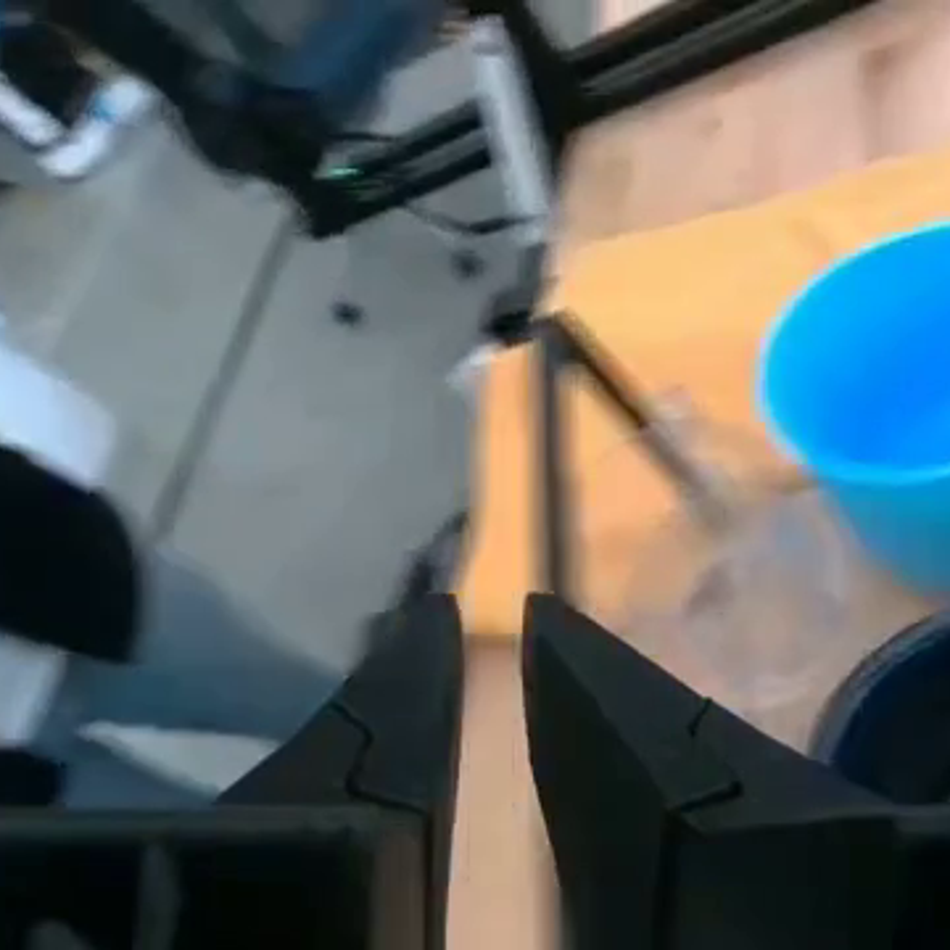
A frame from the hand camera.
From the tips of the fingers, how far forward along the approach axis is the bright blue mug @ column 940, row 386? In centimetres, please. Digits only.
17.8

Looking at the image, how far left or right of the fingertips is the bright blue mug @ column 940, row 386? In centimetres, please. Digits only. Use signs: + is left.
-16.0

